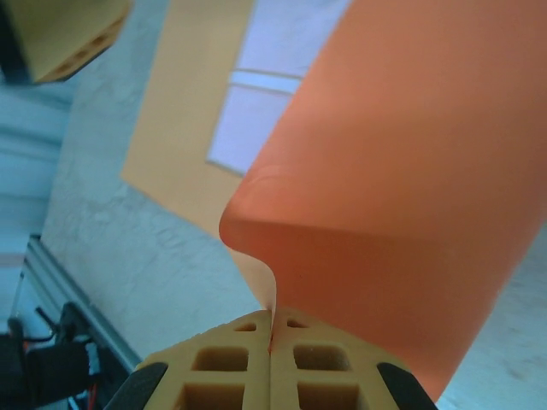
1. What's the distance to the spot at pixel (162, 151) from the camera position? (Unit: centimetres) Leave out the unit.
37.5
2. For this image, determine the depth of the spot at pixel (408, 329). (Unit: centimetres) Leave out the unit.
14.2
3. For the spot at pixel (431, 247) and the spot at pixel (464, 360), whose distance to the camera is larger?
spot at pixel (464, 360)
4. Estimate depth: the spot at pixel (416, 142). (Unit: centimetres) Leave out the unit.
14.6
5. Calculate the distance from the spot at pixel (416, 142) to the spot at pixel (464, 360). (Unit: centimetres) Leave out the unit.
12.4
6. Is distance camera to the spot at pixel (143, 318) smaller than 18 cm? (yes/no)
No.
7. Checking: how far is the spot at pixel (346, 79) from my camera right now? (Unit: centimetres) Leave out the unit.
16.4
